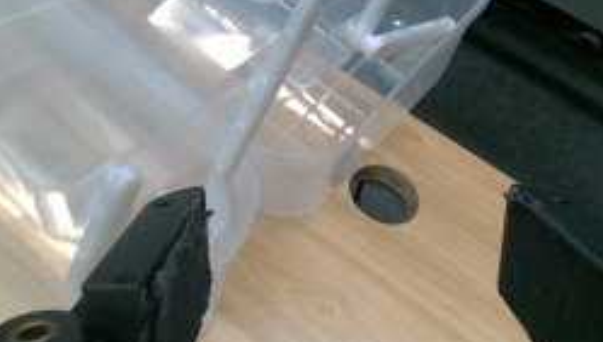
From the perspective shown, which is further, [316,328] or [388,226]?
[388,226]

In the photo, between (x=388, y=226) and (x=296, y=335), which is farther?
(x=388, y=226)

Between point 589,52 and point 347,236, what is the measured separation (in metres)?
1.783

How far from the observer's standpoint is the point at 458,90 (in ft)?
4.983

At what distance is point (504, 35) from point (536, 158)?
1.786ft

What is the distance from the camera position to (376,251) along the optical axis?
325 mm

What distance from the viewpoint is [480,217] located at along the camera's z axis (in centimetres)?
36.2

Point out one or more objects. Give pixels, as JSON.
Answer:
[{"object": "box", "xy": [42, 40]}]

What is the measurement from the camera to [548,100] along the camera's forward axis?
1.582 m

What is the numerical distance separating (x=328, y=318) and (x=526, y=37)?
5.716ft

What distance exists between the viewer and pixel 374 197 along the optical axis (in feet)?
1.182

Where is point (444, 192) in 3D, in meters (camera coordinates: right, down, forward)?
(0.101, 0.016, 0.369)

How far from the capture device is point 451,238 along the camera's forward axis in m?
0.344

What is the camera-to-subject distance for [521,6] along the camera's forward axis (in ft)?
6.094

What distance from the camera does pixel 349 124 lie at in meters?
0.381

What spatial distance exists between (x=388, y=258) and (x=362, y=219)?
0.031 m

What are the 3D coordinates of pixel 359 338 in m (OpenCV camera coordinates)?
(0.032, 0.092, 0.286)

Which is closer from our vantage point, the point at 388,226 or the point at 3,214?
the point at 3,214
